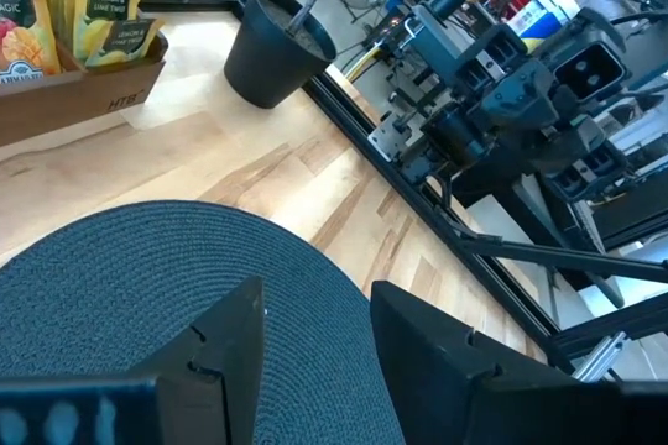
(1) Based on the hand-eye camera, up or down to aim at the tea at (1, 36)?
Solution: Up
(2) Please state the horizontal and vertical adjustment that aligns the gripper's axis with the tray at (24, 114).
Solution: Left: 18.0 centimeters, up: 3.6 centimeters
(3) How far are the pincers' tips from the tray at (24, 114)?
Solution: About 24.8 centimeters
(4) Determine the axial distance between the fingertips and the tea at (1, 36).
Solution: About 16.5 centimeters
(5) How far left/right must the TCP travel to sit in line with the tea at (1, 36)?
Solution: Left: 18.2 centimeters
